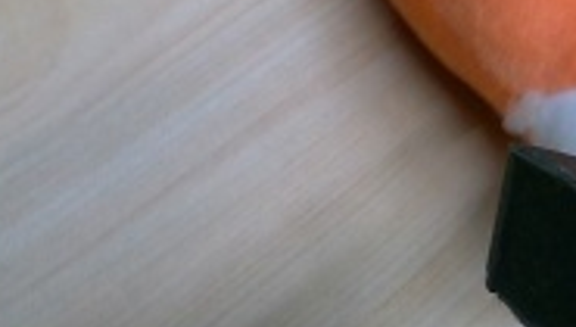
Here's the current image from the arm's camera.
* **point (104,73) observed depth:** 0.158 m
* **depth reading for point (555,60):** 0.142 m
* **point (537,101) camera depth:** 0.144 m
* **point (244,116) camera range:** 0.161 m
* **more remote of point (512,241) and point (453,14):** point (453,14)
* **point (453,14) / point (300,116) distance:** 0.041 m
